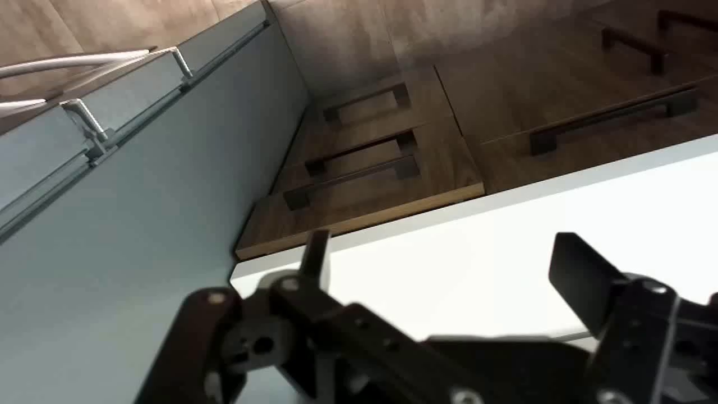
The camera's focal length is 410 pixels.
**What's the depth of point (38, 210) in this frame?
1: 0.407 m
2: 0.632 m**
1

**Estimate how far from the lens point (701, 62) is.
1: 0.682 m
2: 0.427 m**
1

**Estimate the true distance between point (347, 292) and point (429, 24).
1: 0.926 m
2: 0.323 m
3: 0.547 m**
1

